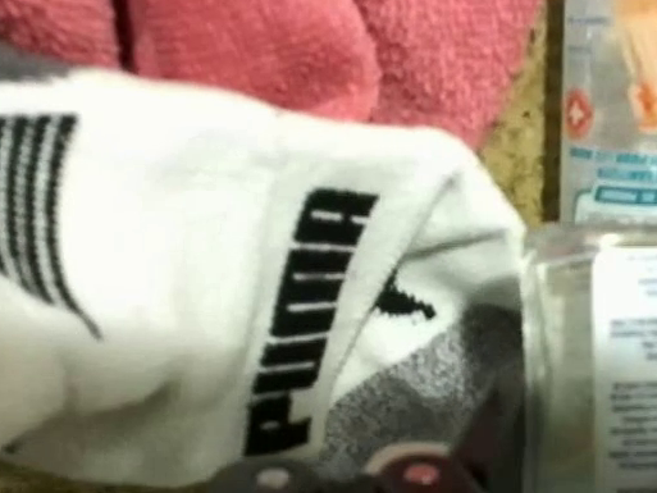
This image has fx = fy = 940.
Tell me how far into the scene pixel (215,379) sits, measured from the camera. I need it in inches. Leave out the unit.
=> 6.4
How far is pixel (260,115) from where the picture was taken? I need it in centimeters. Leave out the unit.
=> 15.4
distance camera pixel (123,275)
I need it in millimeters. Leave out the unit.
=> 143
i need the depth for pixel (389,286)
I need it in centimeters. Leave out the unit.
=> 21.3
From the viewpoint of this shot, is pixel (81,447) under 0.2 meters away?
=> Yes
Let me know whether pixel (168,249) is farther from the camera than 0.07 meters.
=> Yes
